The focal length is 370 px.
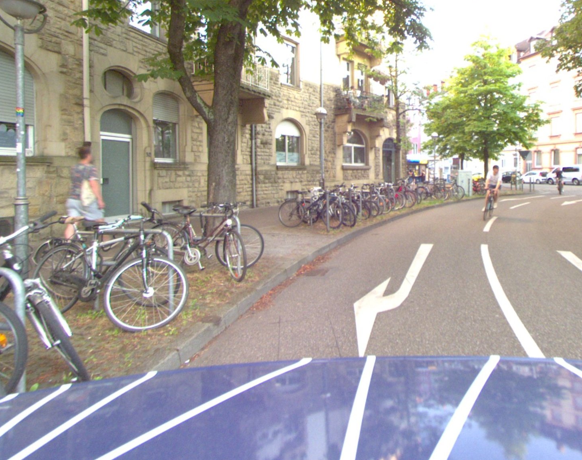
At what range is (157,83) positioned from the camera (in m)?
6.46

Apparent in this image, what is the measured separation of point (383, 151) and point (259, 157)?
12.8m

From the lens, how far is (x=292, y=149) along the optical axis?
55.4 feet

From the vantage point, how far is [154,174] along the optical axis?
10.8 m

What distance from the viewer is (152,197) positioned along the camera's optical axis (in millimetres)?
10856

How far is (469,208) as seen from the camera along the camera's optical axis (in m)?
14.6

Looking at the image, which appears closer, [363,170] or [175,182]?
[175,182]

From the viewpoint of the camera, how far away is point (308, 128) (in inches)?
651

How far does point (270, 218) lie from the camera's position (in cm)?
1240

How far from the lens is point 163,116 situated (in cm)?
1120

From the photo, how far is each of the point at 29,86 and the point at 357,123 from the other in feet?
46.2

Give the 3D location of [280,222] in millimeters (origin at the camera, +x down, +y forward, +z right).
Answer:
(-239, 11572, -236)

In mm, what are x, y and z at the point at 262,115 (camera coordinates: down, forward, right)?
(-4171, 13411, -956)

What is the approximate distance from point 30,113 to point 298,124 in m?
9.77

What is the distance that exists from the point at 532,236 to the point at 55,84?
36.8ft

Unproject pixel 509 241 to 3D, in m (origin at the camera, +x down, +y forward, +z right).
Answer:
(0.33, 7.83, 5.10)

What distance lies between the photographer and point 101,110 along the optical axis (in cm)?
931

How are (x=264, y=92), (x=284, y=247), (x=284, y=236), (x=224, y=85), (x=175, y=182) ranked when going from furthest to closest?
1. (x=264, y=92)
2. (x=175, y=182)
3. (x=284, y=236)
4. (x=284, y=247)
5. (x=224, y=85)

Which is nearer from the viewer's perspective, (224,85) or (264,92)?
(224,85)

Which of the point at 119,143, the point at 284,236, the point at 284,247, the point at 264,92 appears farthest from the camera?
the point at 264,92

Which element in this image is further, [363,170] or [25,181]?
[363,170]

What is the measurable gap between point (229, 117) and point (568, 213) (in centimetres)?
1248

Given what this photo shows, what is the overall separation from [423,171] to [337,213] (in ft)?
101
